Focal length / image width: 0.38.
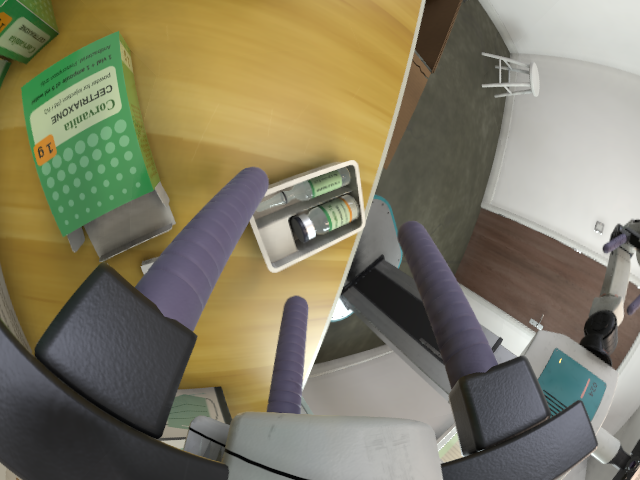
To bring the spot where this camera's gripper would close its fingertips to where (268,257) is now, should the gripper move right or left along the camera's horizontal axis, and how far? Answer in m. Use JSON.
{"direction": "left", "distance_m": 0.037}

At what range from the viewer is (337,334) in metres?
1.558

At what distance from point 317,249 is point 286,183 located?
0.058 meters

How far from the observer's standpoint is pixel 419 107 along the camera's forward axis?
1154 millimetres

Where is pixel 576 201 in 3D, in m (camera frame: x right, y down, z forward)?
(2.116, -0.318, 1.168)

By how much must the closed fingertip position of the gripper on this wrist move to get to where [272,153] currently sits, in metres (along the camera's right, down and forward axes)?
(-0.034, -0.062, 0.021)

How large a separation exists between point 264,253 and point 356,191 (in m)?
0.086

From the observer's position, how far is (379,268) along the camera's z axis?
3.286 ft

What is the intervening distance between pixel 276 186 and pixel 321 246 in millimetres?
62

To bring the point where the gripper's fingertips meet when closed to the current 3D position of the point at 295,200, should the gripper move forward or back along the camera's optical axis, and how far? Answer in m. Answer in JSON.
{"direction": "forward", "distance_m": 0.044}

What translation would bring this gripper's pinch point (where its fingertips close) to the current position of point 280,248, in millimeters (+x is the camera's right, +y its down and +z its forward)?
(-30, 6, 38)

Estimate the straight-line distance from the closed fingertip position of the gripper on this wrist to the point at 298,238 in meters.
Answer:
0.054

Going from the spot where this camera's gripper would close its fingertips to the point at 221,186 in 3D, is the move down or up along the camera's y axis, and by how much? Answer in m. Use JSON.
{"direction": "up", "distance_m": 0.037}

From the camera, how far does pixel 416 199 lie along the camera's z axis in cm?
142.3

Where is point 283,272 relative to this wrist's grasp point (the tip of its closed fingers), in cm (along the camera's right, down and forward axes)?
(-3.2, 2.7, 6.6)

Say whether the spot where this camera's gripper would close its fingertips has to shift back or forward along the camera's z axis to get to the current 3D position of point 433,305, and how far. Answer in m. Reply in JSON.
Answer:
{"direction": "back", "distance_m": 0.061}

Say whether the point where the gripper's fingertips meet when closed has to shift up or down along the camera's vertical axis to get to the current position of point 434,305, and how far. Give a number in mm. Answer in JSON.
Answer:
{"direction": "down", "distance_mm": 23}

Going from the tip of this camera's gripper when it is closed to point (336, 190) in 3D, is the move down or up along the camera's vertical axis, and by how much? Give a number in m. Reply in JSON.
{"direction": "up", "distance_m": 0.041}

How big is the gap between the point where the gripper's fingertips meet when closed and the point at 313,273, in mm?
89

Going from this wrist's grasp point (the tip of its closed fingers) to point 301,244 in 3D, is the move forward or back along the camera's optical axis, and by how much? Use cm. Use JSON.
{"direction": "forward", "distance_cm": 5.3}
